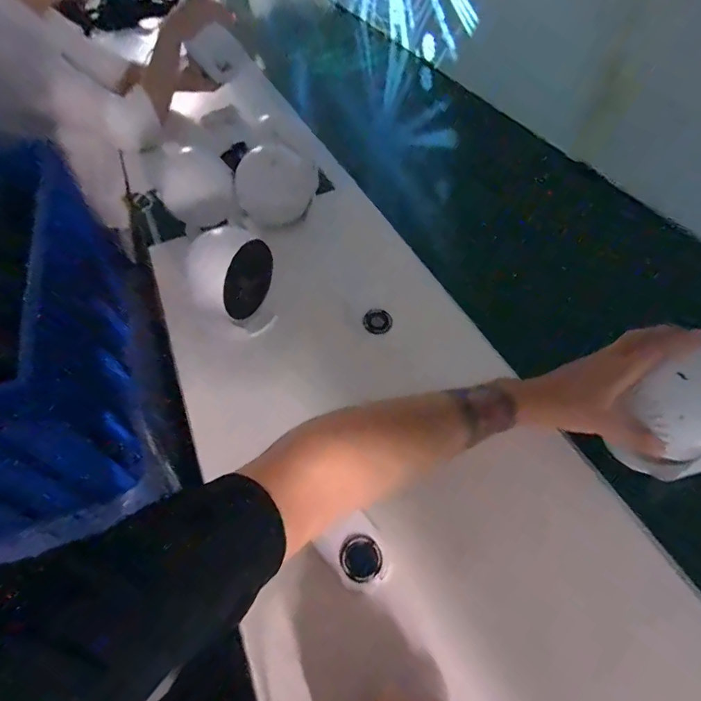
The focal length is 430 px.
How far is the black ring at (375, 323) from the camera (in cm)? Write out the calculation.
Edge pixels: (362, 321), (393, 321)
True span ≈ 4.2 cm
Span in the image = 393 − 362 = 31 px
Depth = focal length × true span ÷ span in the image = 430 × 4.2 ÷ 31 = 58.3 cm
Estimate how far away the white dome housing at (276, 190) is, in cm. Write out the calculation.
Edge pixels: (275, 143), (275, 228)
True span ≈ 13.6 cm
Span in the image = 228 − 143 = 85 px
Depth = focal length × true span ÷ span in the image = 430 × 13.6 ÷ 85 = 68.8 cm
